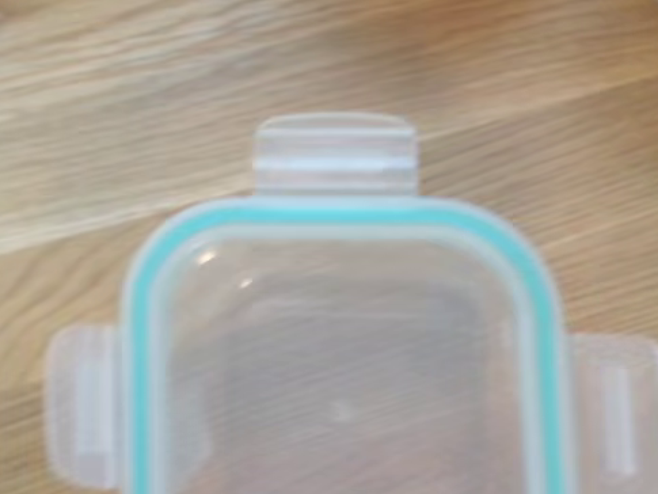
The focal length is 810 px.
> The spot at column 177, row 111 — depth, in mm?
about 312 millimetres
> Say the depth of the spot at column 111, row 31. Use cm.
about 31.8 centimetres
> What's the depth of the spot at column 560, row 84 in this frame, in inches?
about 11.8 inches
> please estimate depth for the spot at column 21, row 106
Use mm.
about 318 millimetres
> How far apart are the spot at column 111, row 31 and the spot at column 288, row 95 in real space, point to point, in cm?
about 7.3 centimetres
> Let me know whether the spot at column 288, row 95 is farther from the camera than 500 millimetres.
no
